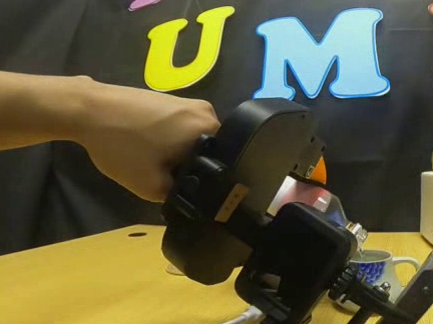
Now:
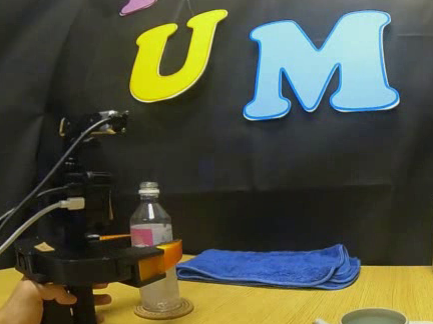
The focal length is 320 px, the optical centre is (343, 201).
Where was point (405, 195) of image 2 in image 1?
[395, 169]
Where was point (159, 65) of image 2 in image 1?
[172, 57]
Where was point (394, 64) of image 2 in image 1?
[385, 56]
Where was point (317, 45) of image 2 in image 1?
[317, 39]
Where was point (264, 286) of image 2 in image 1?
hidden
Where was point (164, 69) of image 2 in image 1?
[177, 61]
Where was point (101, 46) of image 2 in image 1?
[112, 40]
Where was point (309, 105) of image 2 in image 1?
[311, 92]
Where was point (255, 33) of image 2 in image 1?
[260, 28]
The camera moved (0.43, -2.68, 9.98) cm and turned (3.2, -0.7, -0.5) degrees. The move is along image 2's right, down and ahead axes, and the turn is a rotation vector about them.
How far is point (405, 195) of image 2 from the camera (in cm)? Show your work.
Same point in image 1: (395, 169)
Lens distortion: too large to triangulate
Depth: about 65.8 cm
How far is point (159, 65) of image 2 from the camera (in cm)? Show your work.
Same point in image 1: (172, 57)
Lens distortion: too large to triangulate
Depth: about 69.6 cm
